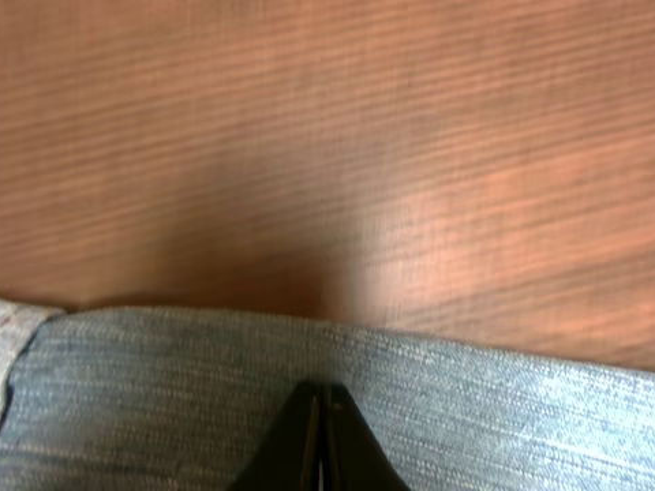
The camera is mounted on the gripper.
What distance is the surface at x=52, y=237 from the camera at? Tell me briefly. Depth: 10.4cm.
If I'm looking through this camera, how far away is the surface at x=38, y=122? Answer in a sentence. Its depth is about 10.7cm.
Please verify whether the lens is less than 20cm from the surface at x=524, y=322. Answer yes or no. yes
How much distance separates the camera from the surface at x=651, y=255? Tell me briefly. Depth: 11.0cm.
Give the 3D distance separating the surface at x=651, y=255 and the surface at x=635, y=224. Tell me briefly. Best guess: 0.9cm.
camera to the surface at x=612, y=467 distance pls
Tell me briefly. Estimated at 10.3cm.
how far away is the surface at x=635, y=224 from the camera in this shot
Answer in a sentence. I'd say 11.0cm.
